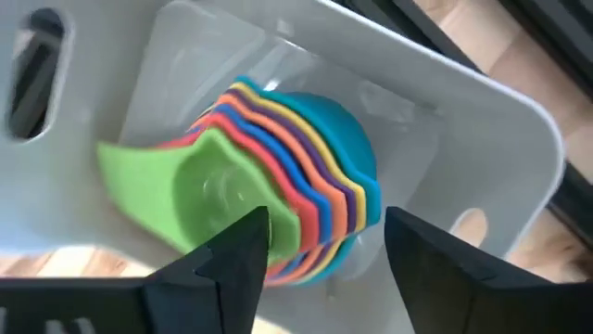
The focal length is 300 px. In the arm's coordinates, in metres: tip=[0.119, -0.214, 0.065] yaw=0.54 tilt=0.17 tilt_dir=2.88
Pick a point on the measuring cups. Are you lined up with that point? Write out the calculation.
Measuring cups: at (277, 176)
Going straight down, the gripper lands at: (333, 171)
Gap right in the picture ≈ -0.020 m
Gap up in the picture ≈ 0.015 m
Picture right, in the arm's axes = (cos(yaw), sin(yaw)) = (cos(0.54), sin(0.54)) = (0.858, 0.514)
Picture up, in the arm's axes = (-sin(yaw), cos(yaw)) = (-0.514, 0.858)
Move = gap right * picture right + gap up * picture up = -0.020 * (0.858, 0.514) + 0.015 * (-0.514, 0.858) = (-0.025, 0.003) m
Goal = tip + move = (0.119, -0.214) + (-0.025, 0.003) = (0.094, -0.211) m
Distance to move = sqrt((-0.025)^2 + 0.003^2) = 0.025 m
Lined up (within 0.02 m)? 0.025 >= 0.02, so no
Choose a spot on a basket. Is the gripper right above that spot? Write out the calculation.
Basket: at (445, 121)
Going straight down, the gripper lands at: (333, 171)
Gap right in the picture ≈ 0.064 m
Gap up in the picture ≈ 0.031 m
Picture right, in the arm's axes = (cos(yaw), sin(yaw)) = (cos(0.54), sin(0.54)) = (0.858, 0.514)
Picture up, in the arm's axes = (-sin(yaw), cos(yaw)) = (-0.514, 0.858)
Move = gap right * picture right + gap up * picture up = 0.064 * (0.858, 0.514) + 0.031 * (-0.514, 0.858) = (0.039, 0.059) m
Goal = tip + move = (0.119, -0.214) + (0.039, 0.059) = (0.158, -0.155) m
Distance to move = sqrt(0.039^2 + 0.059^2) = 0.071 m
Lined up (within 0.02 m)? 0.071 >= 0.02, so no
